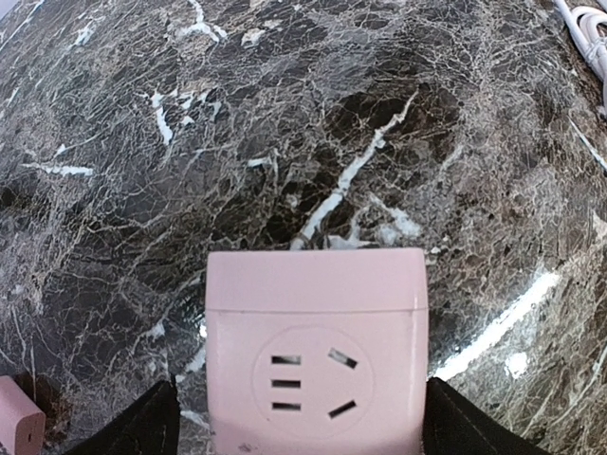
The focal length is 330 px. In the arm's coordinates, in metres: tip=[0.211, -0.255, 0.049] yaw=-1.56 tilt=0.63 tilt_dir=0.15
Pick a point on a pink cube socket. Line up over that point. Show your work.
Pink cube socket: pixel (315, 352)
Going straight down, the gripper lands at: (303, 401)
Gap right in the picture ~ 0.005 m
Gap up in the picture ~ 0.020 m
Picture right, in the arm's axes = (cos(yaw), sin(yaw)) = (cos(-1.56), sin(-1.56)) = (0.011, -1.000)
Picture up, in the arm's axes = (-sin(yaw), cos(yaw)) = (1.000, 0.011)
Move = gap right * picture right + gap up * picture up = 0.005 * (0.011, -1.000) + 0.020 * (1.000, 0.011) = (0.020, -0.005) m
New position = tip + move = (0.211, -0.255) + (0.020, -0.005) = (0.231, -0.260) m
Length of the move = sqrt(0.020**2 + (-0.005)**2) = 0.021 m
Lined up already (within 0.02 m)? 0.021 >= 0.02, so no
